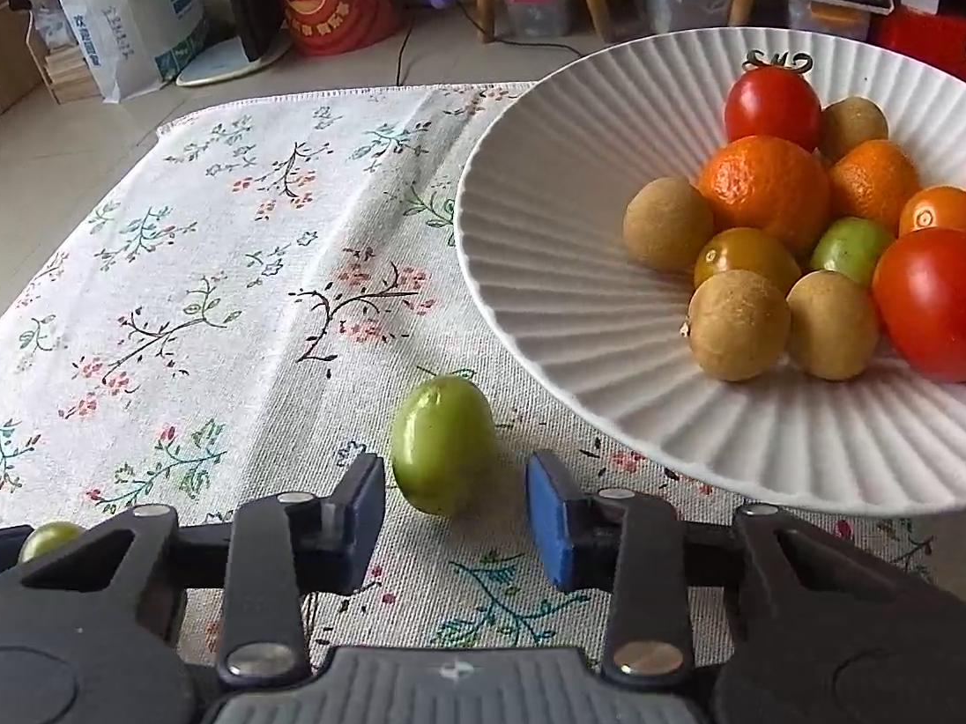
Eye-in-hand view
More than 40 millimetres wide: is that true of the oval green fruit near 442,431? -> No
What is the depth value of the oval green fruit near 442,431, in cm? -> 15.4
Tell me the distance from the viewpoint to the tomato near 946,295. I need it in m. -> 0.115
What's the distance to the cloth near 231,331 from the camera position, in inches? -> 8.9
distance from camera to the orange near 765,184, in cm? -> 16.4
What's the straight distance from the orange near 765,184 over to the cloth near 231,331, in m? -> 0.182
